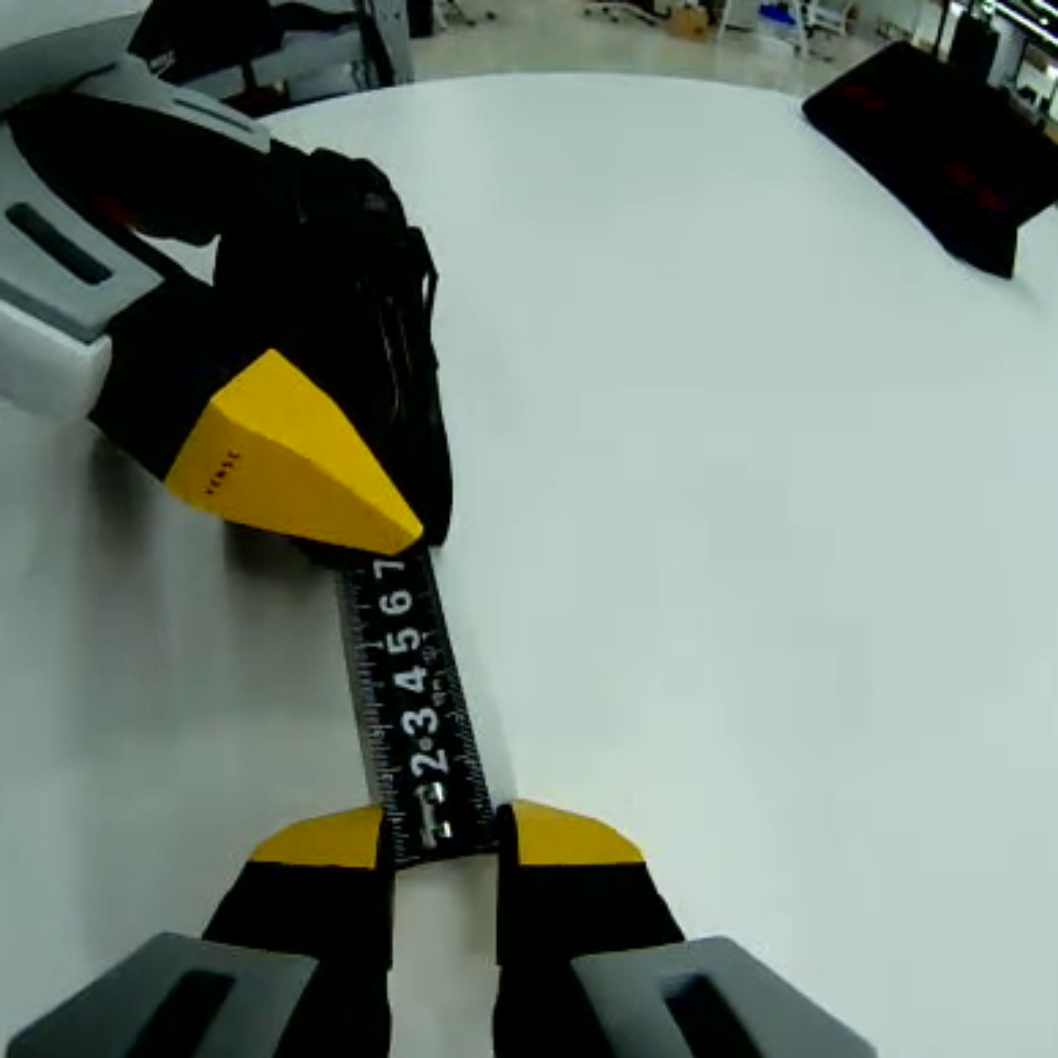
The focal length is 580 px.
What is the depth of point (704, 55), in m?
2.280
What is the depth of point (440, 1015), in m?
0.099
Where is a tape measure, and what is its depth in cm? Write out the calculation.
Pixel: (415, 723)
Opposite edges: (357, 724), (466, 696)
Apparent span = √((466 - 357)² + (724 - 696)²) = 113 px
Real span ≈ 2.3 cm
Depth = focal length × real span / apparent span = 580 × 2.3 / 113 = 11.8 cm
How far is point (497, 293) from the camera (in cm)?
21.4
